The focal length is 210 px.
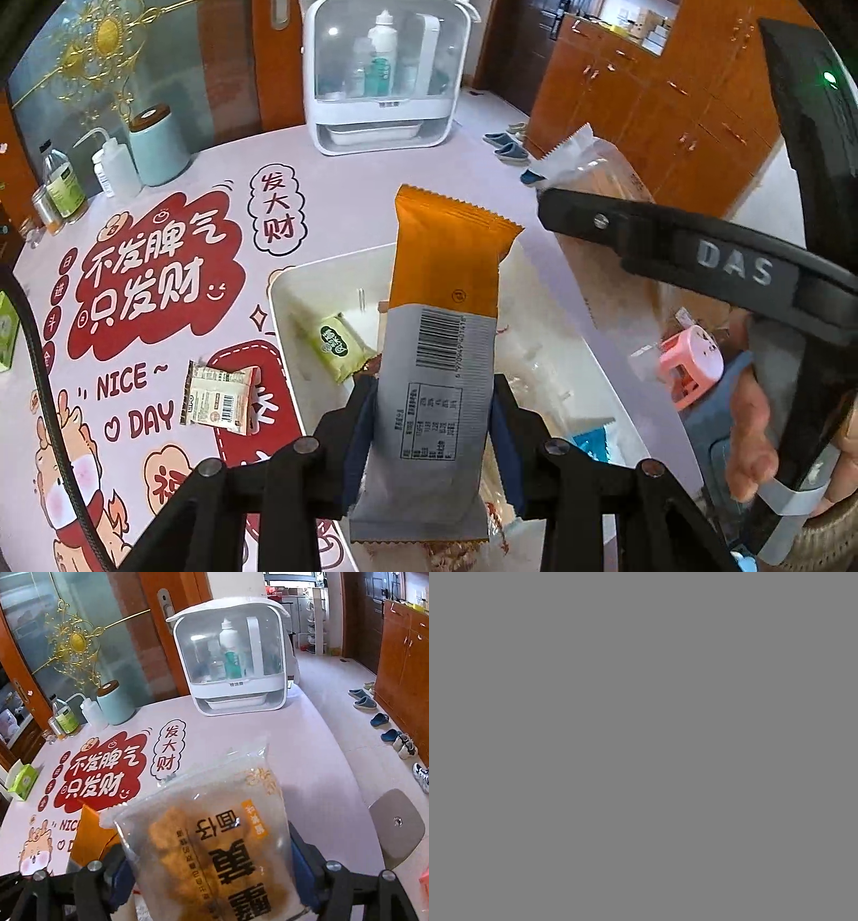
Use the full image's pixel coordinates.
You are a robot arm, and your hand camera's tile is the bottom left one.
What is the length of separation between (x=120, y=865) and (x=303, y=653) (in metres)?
3.229

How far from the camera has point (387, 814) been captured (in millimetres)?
542

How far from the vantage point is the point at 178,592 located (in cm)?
48.0

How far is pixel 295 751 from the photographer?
1.411ft

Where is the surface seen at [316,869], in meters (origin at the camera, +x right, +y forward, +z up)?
(0.043, 0.068, -0.050)

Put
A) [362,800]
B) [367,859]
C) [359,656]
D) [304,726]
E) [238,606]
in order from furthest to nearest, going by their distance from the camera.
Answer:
[359,656] → [304,726] → [238,606] → [362,800] → [367,859]

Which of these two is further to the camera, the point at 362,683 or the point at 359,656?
the point at 359,656

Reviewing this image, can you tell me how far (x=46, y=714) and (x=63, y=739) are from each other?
0.584 feet

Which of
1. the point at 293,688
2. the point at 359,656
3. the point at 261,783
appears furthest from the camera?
the point at 359,656

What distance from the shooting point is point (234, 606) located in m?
0.384

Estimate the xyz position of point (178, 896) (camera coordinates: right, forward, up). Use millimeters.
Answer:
(-17, 78, -69)

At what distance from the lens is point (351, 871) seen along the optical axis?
23.0 centimetres

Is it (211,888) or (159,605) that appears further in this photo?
(159,605)

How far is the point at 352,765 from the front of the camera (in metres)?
1.166

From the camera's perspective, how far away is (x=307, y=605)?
7.374ft

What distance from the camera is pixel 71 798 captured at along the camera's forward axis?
467mm

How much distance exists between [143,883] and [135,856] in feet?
0.048

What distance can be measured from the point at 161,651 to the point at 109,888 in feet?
2.289

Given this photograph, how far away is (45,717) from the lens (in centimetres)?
74.6

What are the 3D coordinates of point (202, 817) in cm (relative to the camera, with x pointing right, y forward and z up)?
(-0.6, 9.1, -3.2)

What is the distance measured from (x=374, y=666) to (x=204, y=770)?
2944mm

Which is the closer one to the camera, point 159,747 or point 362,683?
point 159,747

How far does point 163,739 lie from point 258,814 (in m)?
0.491
